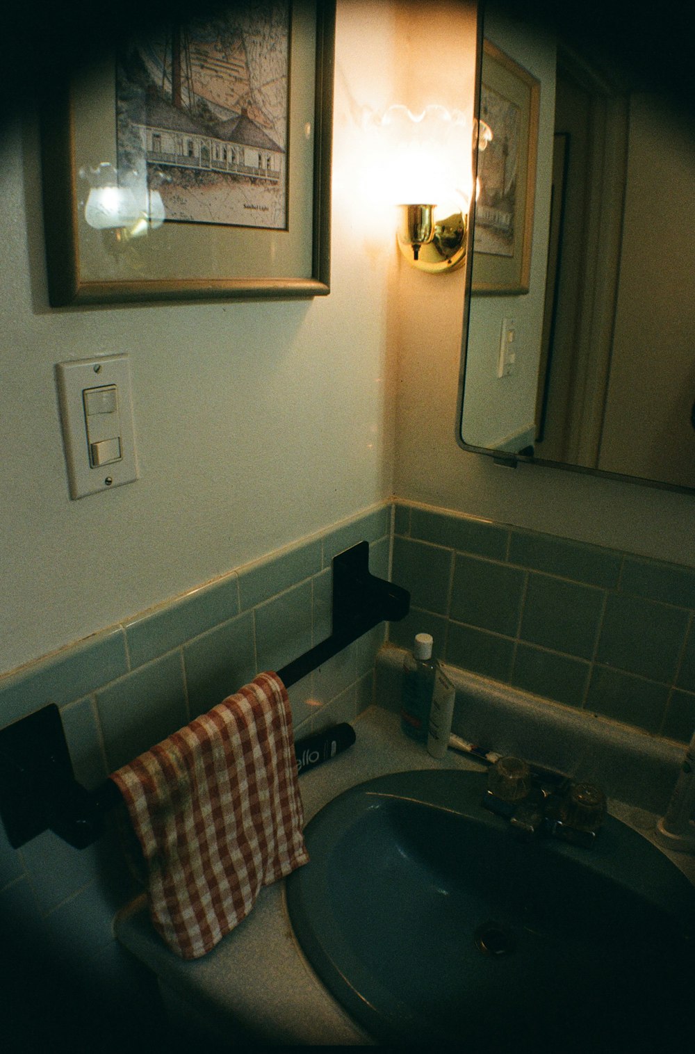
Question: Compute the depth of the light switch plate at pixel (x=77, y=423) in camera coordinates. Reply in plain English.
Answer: The camera is 713 mm from the light switch plate at pixel (x=77, y=423).

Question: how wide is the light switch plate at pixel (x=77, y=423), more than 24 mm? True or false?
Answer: True

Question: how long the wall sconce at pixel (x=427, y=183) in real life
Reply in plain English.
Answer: 193 mm end to end.

